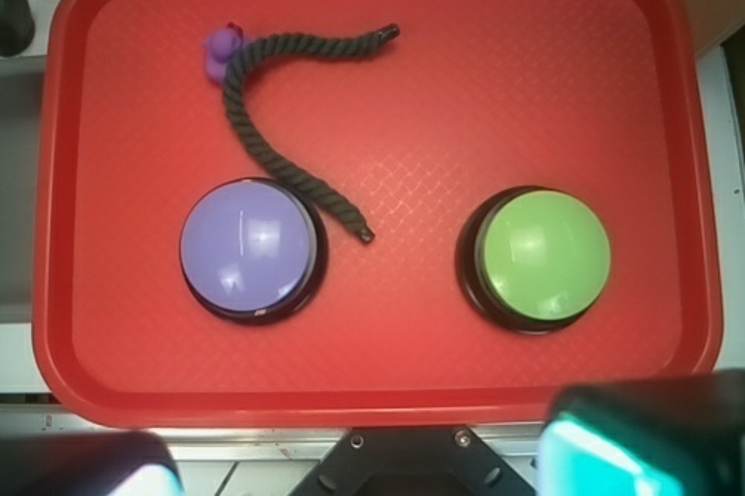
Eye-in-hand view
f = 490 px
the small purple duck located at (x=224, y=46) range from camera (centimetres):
28.8
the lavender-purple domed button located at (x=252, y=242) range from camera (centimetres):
26.3
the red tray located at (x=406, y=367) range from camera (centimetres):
28.6
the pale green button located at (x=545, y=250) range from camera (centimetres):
25.5
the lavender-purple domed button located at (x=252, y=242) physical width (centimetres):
7.6
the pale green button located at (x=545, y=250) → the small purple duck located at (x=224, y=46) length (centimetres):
22.1
